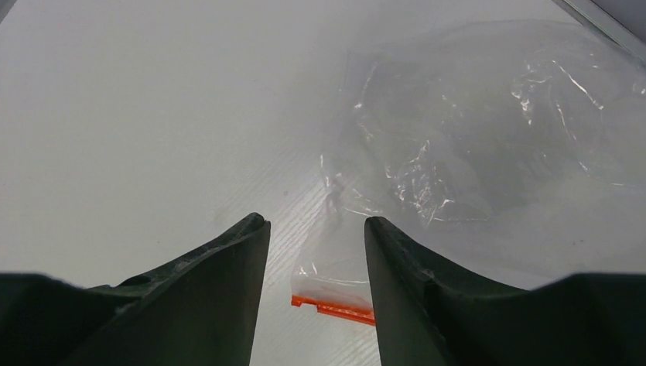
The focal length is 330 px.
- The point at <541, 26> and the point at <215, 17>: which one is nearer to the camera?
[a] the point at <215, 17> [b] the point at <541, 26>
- [b]
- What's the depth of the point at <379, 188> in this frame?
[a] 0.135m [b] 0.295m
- [b]
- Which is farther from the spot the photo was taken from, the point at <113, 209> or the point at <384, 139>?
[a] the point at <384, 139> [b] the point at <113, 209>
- [b]
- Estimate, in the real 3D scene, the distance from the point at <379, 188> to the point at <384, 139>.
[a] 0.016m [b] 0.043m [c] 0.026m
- [b]
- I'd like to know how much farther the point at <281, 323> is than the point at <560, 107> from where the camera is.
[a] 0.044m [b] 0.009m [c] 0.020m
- [a]
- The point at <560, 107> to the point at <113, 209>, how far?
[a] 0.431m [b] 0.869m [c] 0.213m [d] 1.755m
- [a]
